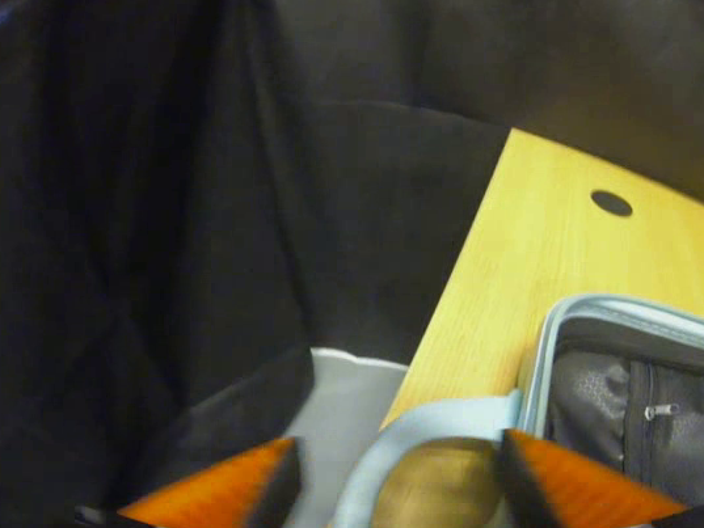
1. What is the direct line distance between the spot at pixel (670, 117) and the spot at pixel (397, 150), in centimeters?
39cm
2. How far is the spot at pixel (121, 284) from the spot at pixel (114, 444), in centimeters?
30cm
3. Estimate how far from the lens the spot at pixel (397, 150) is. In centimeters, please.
59cm
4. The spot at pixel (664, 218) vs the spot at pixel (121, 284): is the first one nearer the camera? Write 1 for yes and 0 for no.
1
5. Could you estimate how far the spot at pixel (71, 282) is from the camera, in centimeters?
40cm
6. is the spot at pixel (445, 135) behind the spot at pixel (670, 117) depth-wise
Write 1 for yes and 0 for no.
1
